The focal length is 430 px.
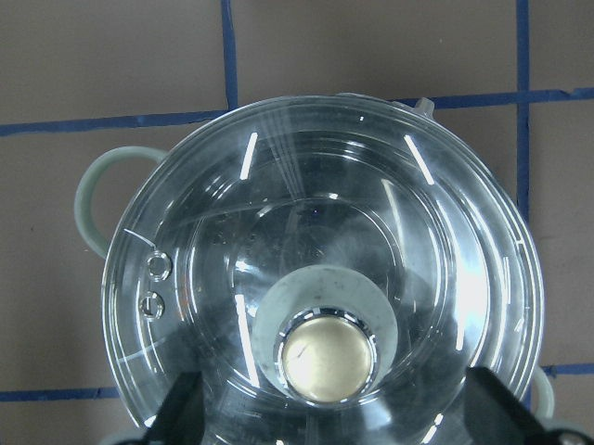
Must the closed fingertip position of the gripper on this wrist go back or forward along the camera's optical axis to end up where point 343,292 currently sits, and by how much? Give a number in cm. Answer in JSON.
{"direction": "forward", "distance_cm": 3.4}

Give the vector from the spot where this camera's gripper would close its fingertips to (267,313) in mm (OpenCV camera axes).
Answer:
(-27, -16, 43)

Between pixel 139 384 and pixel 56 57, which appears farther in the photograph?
pixel 56 57

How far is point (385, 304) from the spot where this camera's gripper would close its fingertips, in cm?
5.6

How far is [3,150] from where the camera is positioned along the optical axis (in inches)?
14.47

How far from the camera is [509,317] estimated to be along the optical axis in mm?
241

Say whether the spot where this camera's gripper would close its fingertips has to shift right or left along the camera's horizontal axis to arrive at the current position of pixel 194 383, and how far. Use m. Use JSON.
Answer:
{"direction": "left", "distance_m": 0.045}

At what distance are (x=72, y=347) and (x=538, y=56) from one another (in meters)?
0.47

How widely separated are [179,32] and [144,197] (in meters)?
0.18

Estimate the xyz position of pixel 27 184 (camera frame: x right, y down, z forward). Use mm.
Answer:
(-239, -31, 371)

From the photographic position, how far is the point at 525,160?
0.36 m

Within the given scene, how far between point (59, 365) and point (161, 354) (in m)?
0.20

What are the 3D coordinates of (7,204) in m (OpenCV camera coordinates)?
(-0.258, -0.013, 0.373)

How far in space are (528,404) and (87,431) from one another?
1.278 ft

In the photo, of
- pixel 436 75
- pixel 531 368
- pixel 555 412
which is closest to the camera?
pixel 531 368

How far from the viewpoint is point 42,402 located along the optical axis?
39.0 centimetres

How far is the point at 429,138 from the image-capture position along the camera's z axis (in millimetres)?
233

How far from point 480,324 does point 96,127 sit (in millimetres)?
331

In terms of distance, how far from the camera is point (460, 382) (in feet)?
0.84

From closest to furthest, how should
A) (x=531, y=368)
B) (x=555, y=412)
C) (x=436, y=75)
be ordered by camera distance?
(x=531, y=368)
(x=436, y=75)
(x=555, y=412)

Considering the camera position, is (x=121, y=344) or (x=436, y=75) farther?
(x=436, y=75)

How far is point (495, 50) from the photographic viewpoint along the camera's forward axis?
1.146 feet

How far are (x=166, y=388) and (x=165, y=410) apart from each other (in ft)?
0.49

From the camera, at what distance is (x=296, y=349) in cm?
17.8

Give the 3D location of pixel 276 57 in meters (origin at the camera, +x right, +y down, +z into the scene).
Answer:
(-0.022, -0.134, 0.354)

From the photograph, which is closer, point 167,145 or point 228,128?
point 228,128

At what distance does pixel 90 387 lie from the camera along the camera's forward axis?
0.39 m
